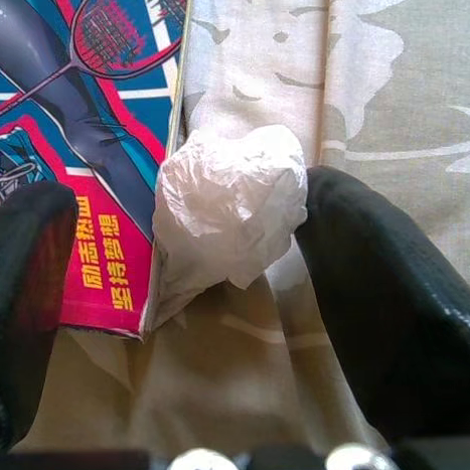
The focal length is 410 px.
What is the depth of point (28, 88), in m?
0.14
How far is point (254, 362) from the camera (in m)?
0.11
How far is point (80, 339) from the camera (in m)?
0.12
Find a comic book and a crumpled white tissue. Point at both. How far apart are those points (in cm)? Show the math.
Comic book: pixel (21, 130), depth: about 13.2 cm
Crumpled white tissue: pixel (231, 205), depth: about 8.6 cm
Difference in the image plane: about 6.9 cm
Depth difference = 13.2 - 8.6 = 4.6 cm
Distance = sqrt(difference in the image plane^2 + depth difference^2) = sqrt(6.9^2 + 4.6^2) = 8.3 cm
